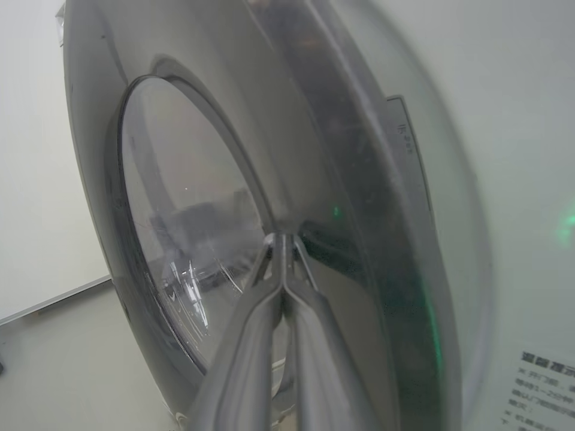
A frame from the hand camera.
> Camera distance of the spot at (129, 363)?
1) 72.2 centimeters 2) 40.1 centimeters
1
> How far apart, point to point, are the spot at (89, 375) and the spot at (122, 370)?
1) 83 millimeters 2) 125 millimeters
1
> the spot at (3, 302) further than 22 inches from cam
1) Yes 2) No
1
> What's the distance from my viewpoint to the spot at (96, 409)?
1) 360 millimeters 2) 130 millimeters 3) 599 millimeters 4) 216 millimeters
3
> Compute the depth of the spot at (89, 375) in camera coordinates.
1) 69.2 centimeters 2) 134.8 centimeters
1
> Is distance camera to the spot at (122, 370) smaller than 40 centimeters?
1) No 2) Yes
1
